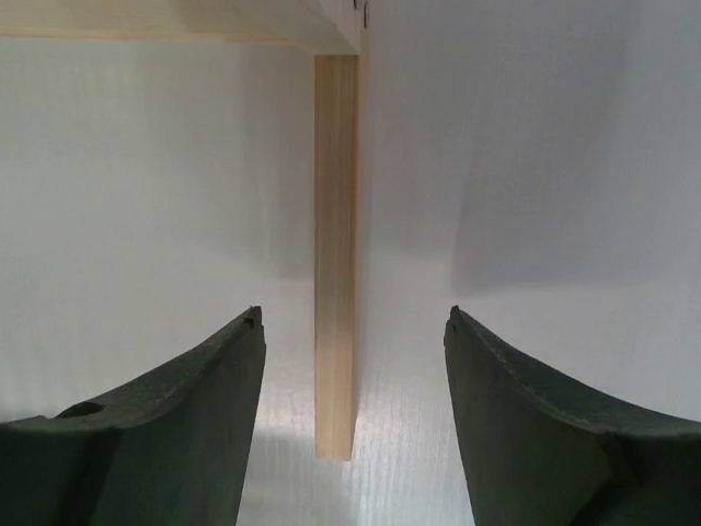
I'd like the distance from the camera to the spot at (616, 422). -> 6.4 cm
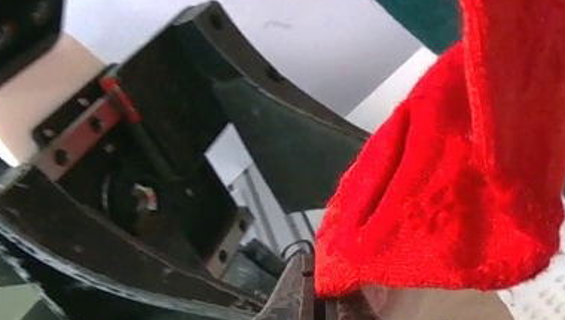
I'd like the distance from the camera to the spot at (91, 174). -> 23.8 cm
